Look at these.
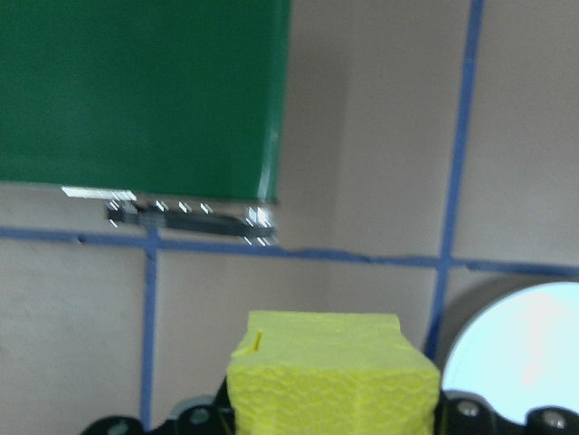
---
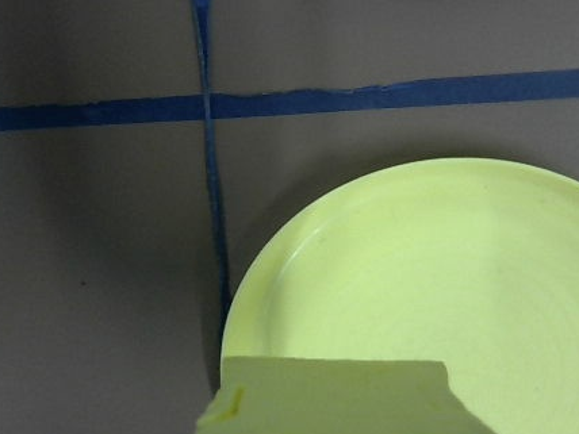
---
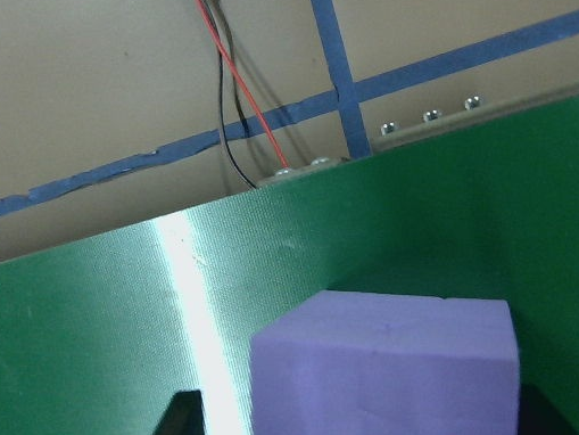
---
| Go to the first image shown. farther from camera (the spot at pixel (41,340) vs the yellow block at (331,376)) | The spot at pixel (41,340). |
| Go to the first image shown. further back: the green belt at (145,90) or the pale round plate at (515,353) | The pale round plate. |
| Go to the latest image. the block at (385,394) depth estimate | 12.2 centimetres. |
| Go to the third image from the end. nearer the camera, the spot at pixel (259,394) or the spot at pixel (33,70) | The spot at pixel (259,394). |
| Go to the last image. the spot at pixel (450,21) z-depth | 23.0 centimetres. |
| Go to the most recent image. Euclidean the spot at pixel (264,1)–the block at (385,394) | 20.5 centimetres. |
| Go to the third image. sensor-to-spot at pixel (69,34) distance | 30.2 centimetres. |
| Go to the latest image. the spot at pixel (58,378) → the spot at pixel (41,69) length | 18.2 centimetres. |
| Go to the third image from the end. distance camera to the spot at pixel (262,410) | 11.5 centimetres. |
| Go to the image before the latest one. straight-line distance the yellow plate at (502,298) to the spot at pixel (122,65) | 18.4 centimetres. |
